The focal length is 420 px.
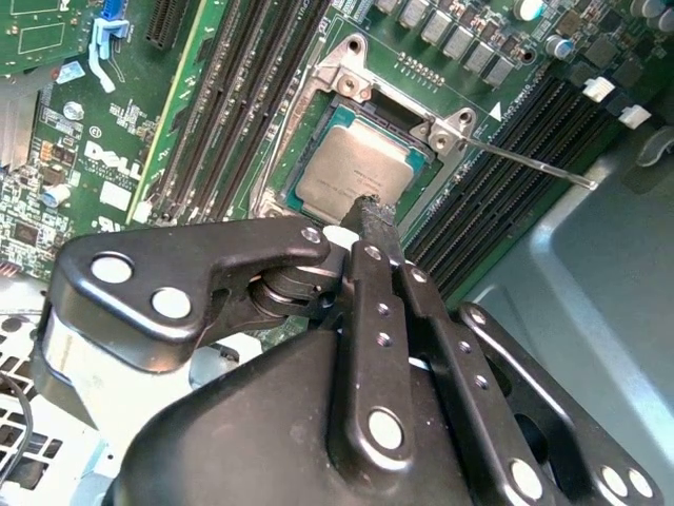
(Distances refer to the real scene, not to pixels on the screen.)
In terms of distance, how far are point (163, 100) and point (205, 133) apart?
0.022m

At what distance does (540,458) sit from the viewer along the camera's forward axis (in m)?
0.095

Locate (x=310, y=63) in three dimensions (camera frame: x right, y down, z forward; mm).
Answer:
(-10, -75, 167)

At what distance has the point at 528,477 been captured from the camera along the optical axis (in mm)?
66

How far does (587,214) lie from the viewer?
7.39 inches

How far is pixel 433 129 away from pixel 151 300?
143mm

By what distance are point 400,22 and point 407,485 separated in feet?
0.501

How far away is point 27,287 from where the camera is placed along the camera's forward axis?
9.92 inches

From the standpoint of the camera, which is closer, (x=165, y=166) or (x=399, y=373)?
(x=399, y=373)

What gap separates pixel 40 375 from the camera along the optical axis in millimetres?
78

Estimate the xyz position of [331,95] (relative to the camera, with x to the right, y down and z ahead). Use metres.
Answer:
(-0.002, -0.065, 0.174)

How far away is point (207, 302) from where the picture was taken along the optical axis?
0.245 feet

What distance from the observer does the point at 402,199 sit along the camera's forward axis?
0.200 m

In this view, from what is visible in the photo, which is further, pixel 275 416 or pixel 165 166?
pixel 165 166

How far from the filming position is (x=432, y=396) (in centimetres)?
8.5

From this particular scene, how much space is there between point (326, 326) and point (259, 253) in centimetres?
2.4

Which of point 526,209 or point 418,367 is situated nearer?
point 418,367
